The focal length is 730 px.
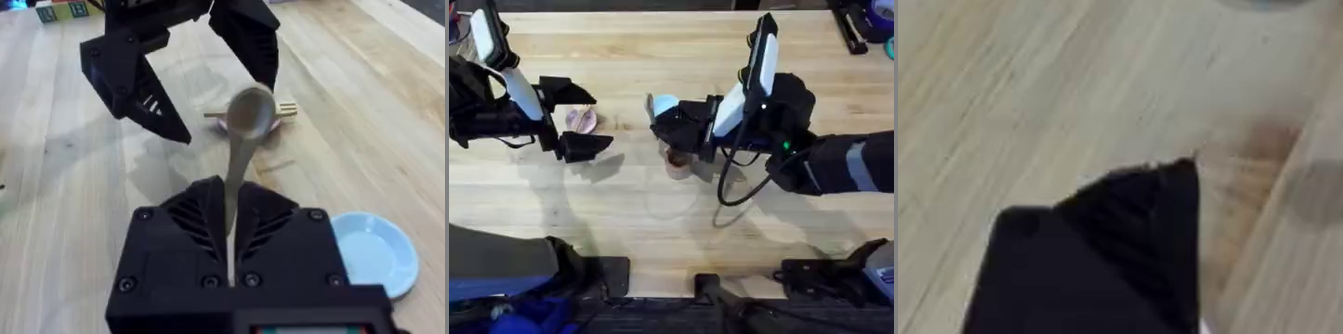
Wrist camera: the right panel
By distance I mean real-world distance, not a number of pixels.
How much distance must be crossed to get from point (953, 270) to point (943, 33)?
103 millimetres

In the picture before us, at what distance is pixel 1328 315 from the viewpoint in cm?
26.9

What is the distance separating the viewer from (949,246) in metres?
0.29

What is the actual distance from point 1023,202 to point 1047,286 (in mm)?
170

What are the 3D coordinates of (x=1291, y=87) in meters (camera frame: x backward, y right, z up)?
(-0.301, 0.072, 0.033)

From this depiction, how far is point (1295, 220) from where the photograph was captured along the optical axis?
11.10 inches

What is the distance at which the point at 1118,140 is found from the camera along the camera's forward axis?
0.977 feet

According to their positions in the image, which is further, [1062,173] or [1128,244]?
[1062,173]

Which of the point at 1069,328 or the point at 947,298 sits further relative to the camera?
the point at 947,298

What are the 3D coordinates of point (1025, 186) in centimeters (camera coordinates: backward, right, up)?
(-29.3, -3.6, -0.7)

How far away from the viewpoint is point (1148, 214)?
0.473 feet

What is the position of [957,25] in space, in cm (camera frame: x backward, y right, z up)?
(-32.0, -6.9, 6.1)

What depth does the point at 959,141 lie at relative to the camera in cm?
30.1

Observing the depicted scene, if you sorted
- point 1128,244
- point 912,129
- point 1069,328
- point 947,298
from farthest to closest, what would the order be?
point 912,129 → point 947,298 → point 1128,244 → point 1069,328

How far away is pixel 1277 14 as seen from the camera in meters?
0.31

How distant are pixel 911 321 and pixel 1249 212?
0.429 ft

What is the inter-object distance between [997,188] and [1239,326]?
10.7 cm

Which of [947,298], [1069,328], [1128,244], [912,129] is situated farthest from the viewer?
[912,129]

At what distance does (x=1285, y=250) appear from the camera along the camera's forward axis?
0.912 ft

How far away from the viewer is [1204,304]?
0.896 feet

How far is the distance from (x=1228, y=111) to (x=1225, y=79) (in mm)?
15

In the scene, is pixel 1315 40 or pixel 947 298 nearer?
pixel 947 298

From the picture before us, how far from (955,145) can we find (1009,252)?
177mm
